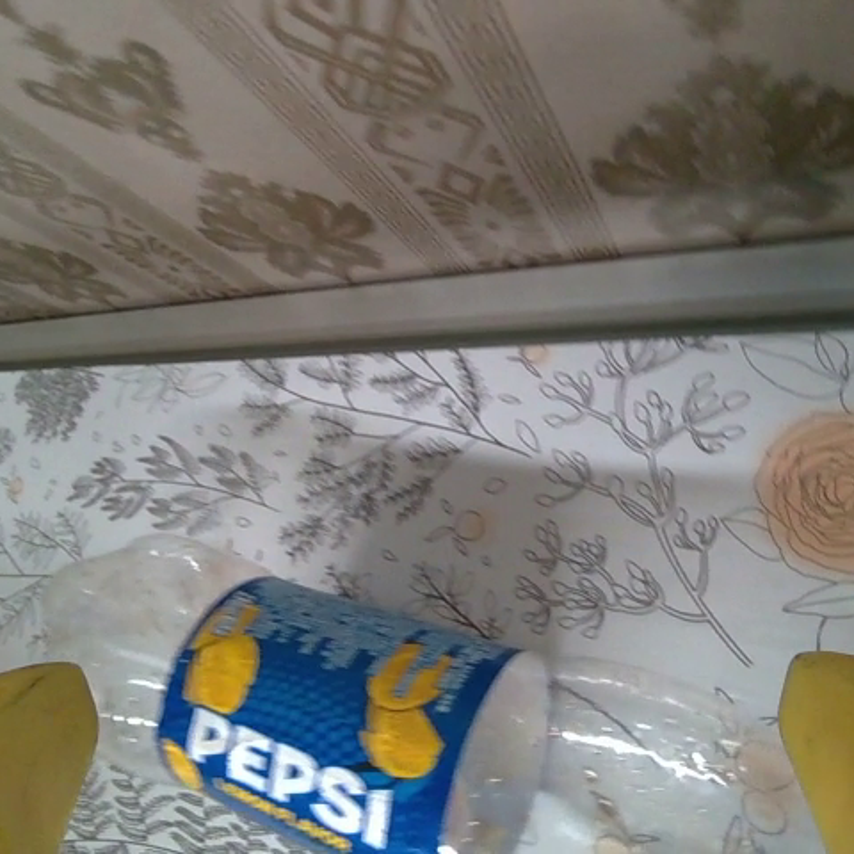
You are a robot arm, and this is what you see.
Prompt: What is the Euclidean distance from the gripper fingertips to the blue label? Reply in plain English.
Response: 6.3 centimetres, roughly.

